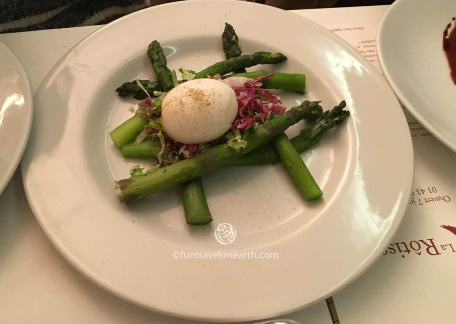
[request] Report the depth value at the spot at pixel (127,260). Measure in inches. Digits only.
[reply] 12.6
[request] Report the depth value at the green asparagus spear at (262,150). Measure in inches. Digits only.
[reply] 15.2
[request] Report the depth value at the cut asparagus stalk at (278,81). Measure in inches. Digits only.
[reply] 16.4
[request] Report the depth value at the poached egg at (198,110). Measure in inches. Digits only.
[reply] 14.3
[request] Report the depth value at the spot at pixel (394,219). Measure in inches. Digits only.
[reply] 13.3
[request] Report the depth value at the spot at pixel (373,181). Measure in inches. Digits only.
[reply] 14.1
[request] Please tell me the depth of the spot at pixel (29,170) as seen from the camera. Measure in inches. Digits only.
[reply] 13.5
[request] Please estimate how far the spot at pixel (373,181) lies from the cut asparagus stalk at (278,81). Measure in inches. Digits only.
[reply] 4.3
